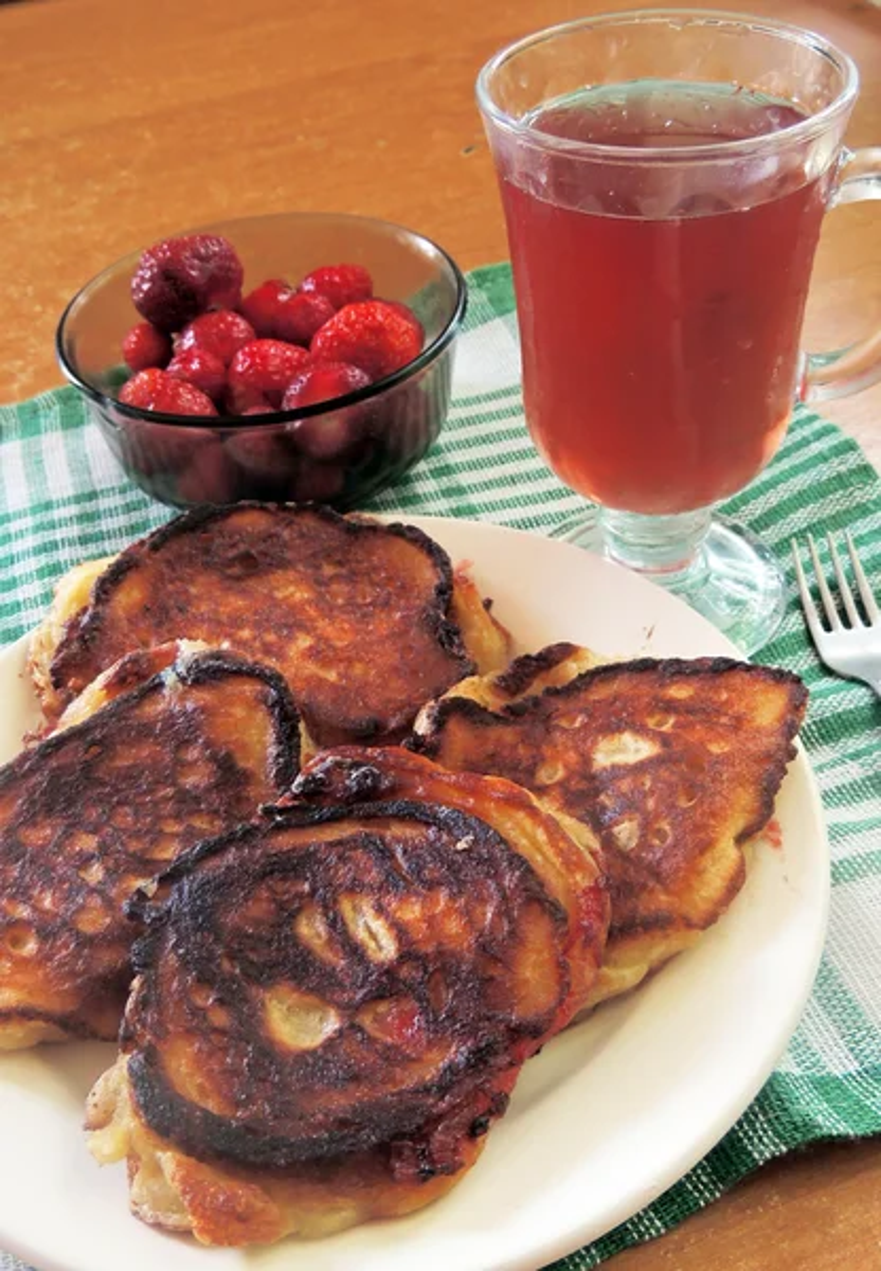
what depth is the fresh strawberry near x=187, y=278 at
(Unit: m)
0.514 meters
Please determine whether the glass bowl near x=301, y=433 is closer to the camera than the browned pancake near x=344, y=998. Yes or no?
No
Measure how much further back the glass stem near x=655, y=539 is relative to the point at x=784, y=892. (Unit: m)
0.102 meters
Depth estimate for the red juice near x=661, y=293, please. (Unit: m)
0.428 meters
Need depth of the point at x=642, y=54 from the camera. (Unit: m)
0.460 meters
In this image, is the point at x=625, y=399 over 0.2 meters away from the camera? Yes or no?
Yes
How much distance separates the camera from the point at x=814, y=1032 (m)?
0.393 meters
